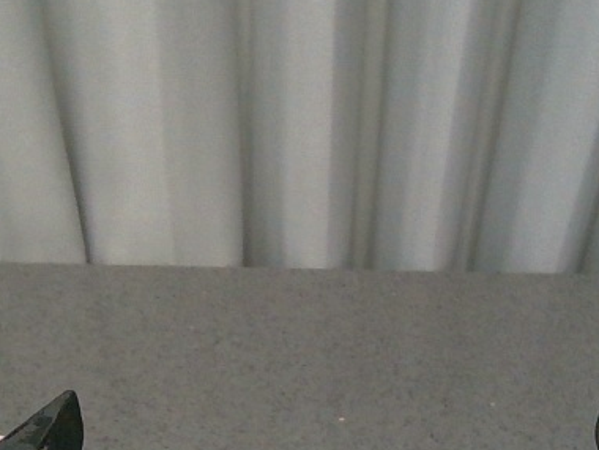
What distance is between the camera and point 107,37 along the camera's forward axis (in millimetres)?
587

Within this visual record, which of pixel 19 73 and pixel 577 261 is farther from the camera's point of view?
pixel 577 261

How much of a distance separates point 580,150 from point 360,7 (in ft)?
0.88

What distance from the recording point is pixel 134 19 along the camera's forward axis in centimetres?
57.4

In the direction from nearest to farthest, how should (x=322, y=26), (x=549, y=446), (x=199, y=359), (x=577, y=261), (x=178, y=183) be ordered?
(x=549, y=446)
(x=199, y=359)
(x=322, y=26)
(x=178, y=183)
(x=577, y=261)

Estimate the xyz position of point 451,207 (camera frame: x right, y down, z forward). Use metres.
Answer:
(0.165, -0.018, 0.692)

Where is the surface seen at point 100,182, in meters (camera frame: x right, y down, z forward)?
(-0.212, -0.045, 0.663)

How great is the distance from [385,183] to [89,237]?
1.107 ft

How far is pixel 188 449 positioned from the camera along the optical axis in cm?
46.1

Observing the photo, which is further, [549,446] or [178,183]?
[178,183]

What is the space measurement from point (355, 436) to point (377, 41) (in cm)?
38.0

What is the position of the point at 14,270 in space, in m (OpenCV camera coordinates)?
(-0.314, 0.050, 0.677)

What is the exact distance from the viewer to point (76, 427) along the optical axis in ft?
0.31

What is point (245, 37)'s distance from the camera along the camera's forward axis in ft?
2.01

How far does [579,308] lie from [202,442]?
0.41 meters

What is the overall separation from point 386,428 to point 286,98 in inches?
12.92

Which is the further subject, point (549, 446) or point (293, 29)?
point (293, 29)

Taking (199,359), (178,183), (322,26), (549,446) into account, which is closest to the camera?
(549,446)

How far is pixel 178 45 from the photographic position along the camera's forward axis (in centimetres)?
58.1

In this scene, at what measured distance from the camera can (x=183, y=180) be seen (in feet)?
2.13

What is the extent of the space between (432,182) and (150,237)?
0.31 m

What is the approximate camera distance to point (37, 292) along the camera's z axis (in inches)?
25.23

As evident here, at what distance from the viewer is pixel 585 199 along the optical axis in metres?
0.69
